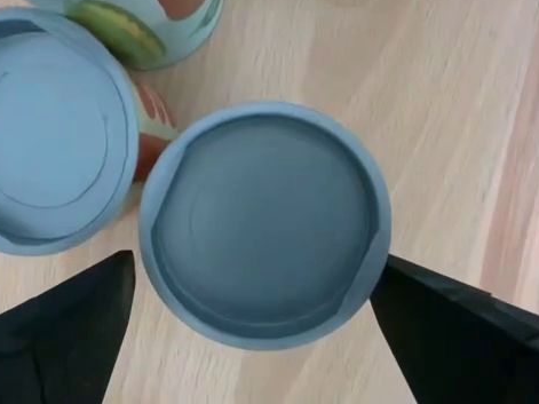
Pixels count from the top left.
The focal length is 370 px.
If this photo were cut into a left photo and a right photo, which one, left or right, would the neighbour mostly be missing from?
right

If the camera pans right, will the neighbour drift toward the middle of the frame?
no

